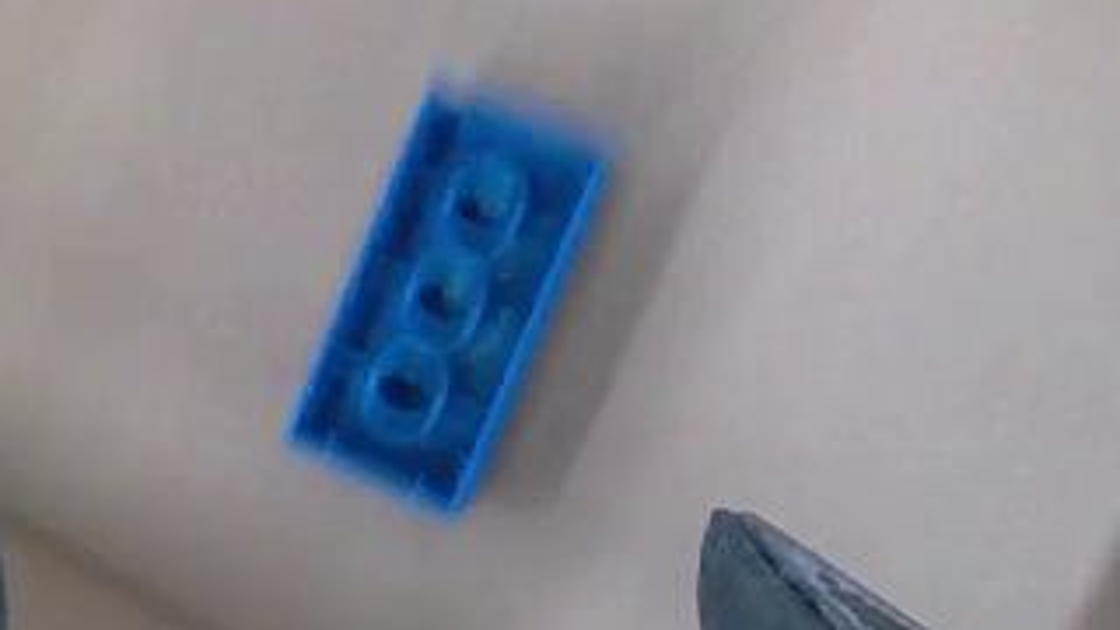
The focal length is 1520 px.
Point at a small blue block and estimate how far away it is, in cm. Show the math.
Pixel: (488, 204)
Opposite edges: (375, 478), (527, 113)
Size in the image = √((527 − 375)² + (478 − 113)²) = 395 px
Real size ≈ 6.6 cm
Distance from the camera = focal length × real size ÷ size in the image = 1520 × 6.6 ÷ 395 = 25.4 cm
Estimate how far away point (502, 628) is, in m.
0.27
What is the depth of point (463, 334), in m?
0.25
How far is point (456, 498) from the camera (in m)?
0.25
